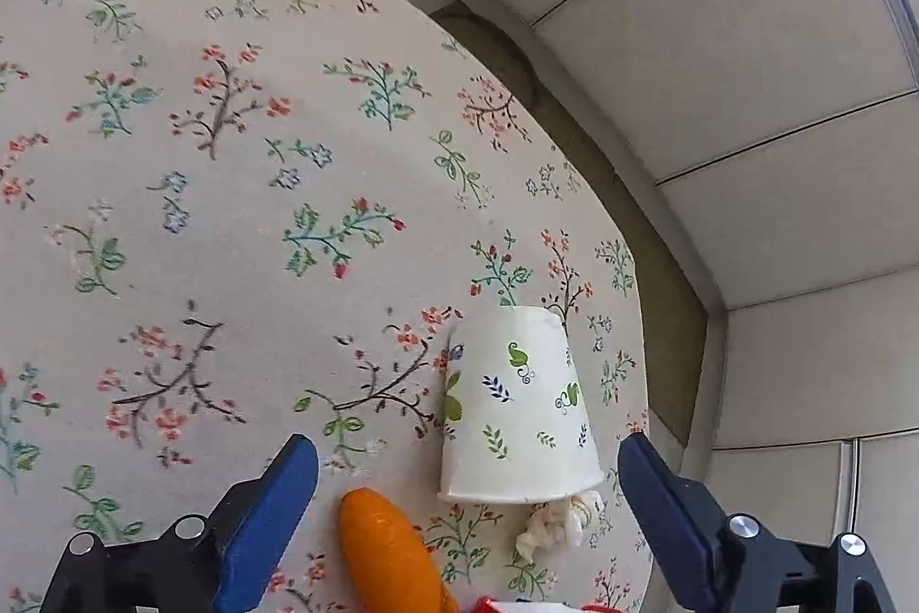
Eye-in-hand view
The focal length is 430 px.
[INFO] the paper cup at (512, 421) width: 6.3 centimetres
[INFO] depth to the crumpled tissue at (557, 522): 19.1 centimetres
[INFO] point-to-point distance the orange wrapper at (394, 580)–the flower-print bench at (125, 221): 16.2 centimetres
